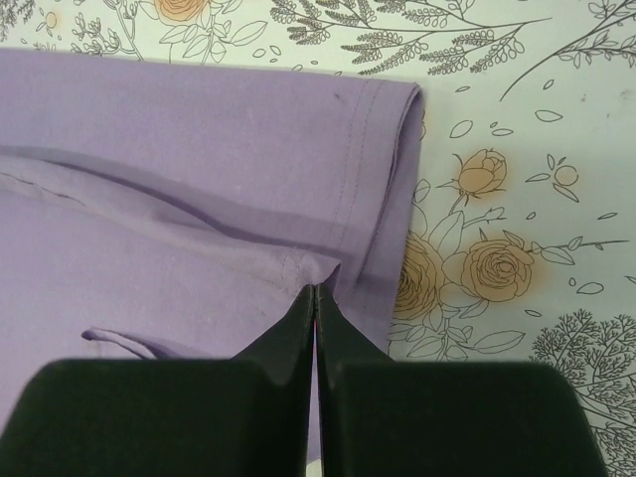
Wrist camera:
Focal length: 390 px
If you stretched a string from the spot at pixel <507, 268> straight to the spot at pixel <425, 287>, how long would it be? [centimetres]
~3.4 cm.
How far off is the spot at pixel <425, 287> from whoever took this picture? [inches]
~6.7 in.
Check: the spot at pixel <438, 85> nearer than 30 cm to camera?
Yes.
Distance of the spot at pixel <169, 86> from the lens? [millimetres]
~200 mm.
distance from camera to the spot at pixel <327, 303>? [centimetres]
~12.0 cm.
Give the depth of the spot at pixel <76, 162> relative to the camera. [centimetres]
~23.1 cm.
